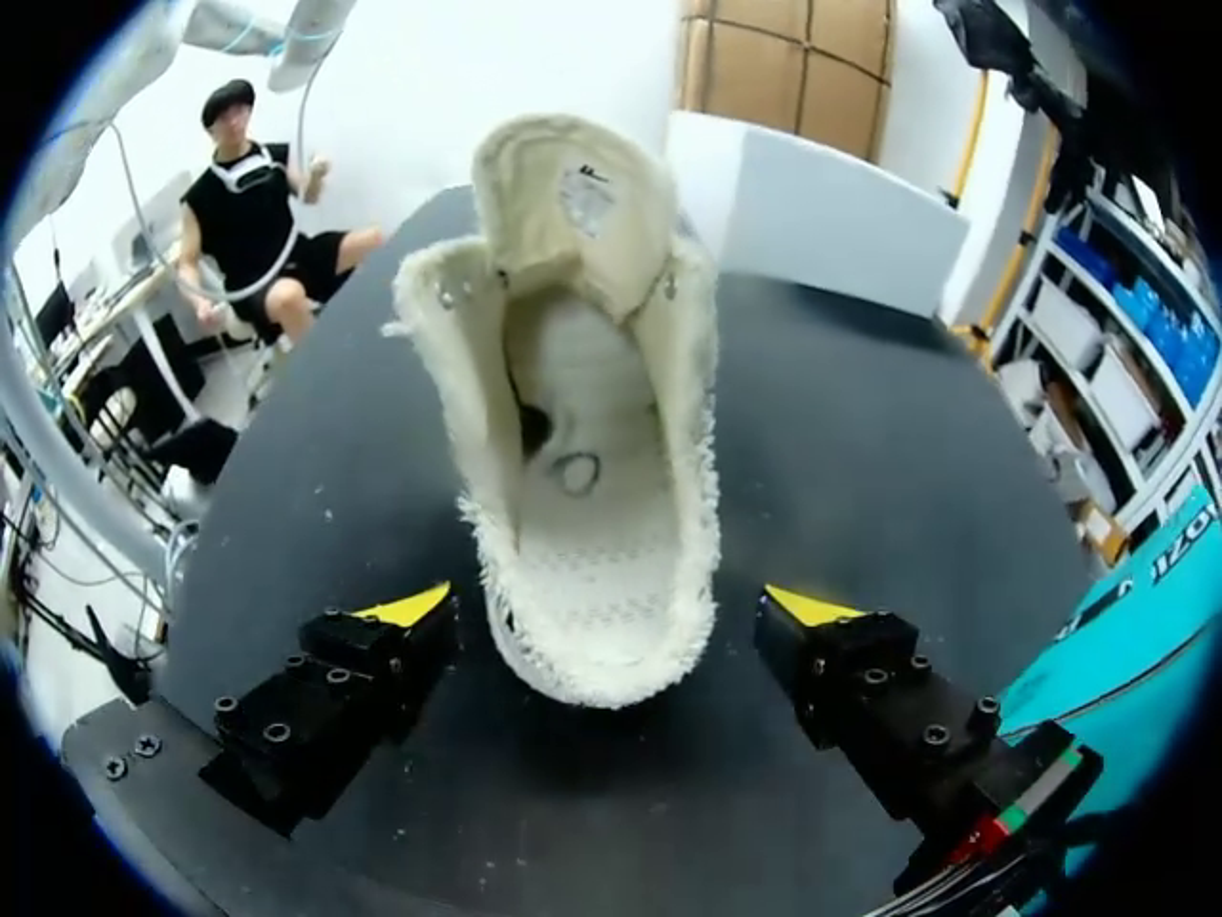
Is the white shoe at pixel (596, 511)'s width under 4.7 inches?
yes
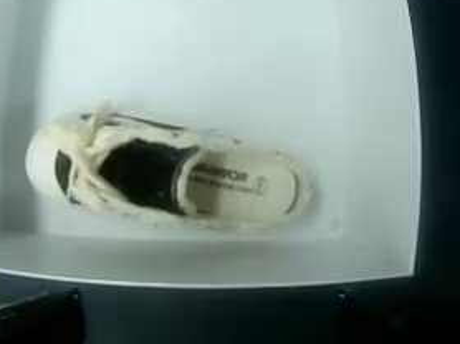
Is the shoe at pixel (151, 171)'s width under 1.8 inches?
no
